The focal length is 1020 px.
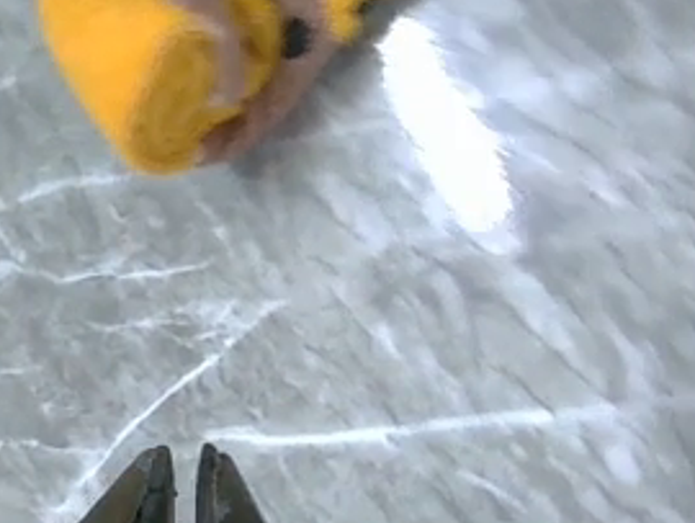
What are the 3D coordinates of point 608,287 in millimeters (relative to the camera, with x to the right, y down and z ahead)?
(58, 6, 237)

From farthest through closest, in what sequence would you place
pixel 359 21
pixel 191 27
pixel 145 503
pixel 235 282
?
1. pixel 235 282
2. pixel 359 21
3. pixel 191 27
4. pixel 145 503

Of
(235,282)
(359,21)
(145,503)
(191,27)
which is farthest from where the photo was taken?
(235,282)

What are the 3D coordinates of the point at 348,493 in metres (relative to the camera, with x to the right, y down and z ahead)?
(0.000, 0.062, 0.269)

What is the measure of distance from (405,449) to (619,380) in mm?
56

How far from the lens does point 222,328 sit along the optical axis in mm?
283

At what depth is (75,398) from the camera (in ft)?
1.017

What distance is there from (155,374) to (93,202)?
5.5 cm

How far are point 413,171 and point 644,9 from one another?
6.2 centimetres

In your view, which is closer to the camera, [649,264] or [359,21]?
[649,264]

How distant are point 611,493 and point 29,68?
0.207m

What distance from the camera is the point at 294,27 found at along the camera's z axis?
0.245m

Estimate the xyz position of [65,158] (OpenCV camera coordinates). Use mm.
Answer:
(-86, -32, 305)

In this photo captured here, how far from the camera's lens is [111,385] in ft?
0.994

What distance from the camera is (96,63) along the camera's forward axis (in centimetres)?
23.5

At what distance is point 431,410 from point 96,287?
0.365ft

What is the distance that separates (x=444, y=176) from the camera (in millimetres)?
252

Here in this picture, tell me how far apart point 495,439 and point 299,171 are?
0.278 ft

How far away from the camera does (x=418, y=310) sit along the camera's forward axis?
0.257 metres

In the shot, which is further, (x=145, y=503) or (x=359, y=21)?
(x=359, y=21)

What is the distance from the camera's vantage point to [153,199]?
29.1cm

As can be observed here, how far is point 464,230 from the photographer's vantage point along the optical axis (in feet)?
0.823
